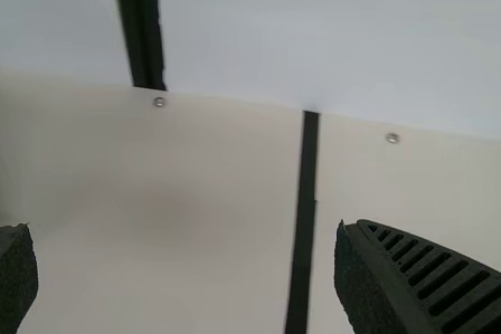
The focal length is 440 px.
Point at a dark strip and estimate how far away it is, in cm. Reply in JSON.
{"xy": [134, 7], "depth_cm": 41.1}
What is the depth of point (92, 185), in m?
0.430
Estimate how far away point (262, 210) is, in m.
0.421
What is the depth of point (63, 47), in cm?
46.8
